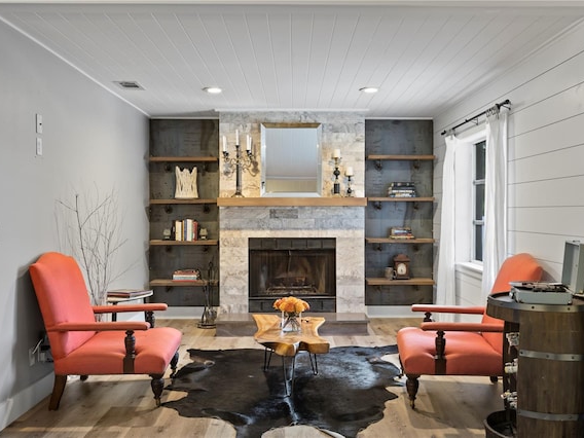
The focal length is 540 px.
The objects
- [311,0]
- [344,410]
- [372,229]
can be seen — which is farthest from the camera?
[372,229]

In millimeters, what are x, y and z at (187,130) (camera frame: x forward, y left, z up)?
(6807, 1306, 1113)

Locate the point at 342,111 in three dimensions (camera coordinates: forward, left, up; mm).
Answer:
(6371, -599, 1264)

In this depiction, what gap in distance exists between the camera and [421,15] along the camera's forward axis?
10.4 ft

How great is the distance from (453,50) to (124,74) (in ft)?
8.78

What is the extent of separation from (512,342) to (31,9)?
3201mm

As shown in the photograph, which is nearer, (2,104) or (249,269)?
(2,104)

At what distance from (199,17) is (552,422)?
2948mm

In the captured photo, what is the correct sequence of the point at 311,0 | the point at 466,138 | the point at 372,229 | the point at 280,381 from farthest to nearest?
the point at 372,229 > the point at 466,138 > the point at 280,381 > the point at 311,0

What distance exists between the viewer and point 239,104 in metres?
5.97

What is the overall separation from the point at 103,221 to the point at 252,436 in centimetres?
273

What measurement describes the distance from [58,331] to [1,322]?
0.33 metres

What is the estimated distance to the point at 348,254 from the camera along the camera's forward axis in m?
6.44

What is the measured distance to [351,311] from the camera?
21.1 ft

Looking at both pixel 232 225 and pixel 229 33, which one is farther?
pixel 232 225

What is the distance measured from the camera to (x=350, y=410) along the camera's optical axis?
3517 mm

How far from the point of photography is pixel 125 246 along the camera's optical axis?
5.72 m

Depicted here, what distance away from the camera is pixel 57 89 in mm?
4063

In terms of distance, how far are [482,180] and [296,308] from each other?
268cm

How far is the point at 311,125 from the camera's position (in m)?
6.40

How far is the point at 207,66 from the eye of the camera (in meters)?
4.37

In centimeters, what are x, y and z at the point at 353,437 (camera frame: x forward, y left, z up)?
(310, -35, -125)

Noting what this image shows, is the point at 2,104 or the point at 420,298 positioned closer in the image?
the point at 2,104
